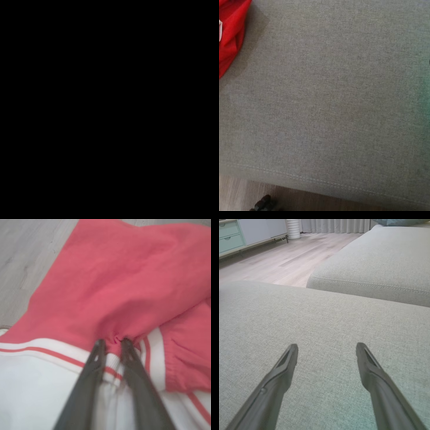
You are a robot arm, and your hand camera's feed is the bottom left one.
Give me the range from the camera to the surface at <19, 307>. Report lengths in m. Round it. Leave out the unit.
0.72
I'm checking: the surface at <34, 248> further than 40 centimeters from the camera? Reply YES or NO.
YES
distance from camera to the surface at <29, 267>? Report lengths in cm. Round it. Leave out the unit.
86
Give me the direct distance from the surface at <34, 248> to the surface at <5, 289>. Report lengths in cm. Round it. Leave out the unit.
35
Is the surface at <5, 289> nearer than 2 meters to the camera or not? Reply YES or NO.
YES
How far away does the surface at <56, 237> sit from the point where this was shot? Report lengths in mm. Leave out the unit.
982
